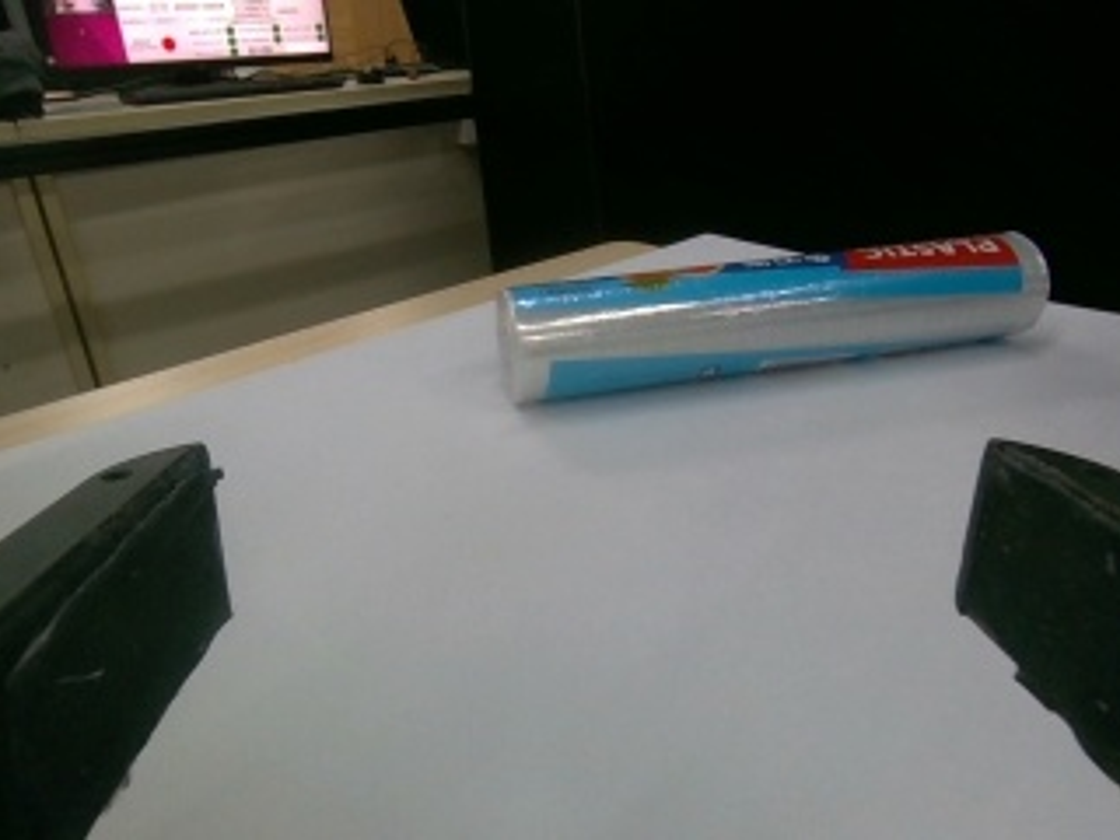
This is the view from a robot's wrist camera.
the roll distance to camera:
38.4 cm.
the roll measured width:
5.5 cm.
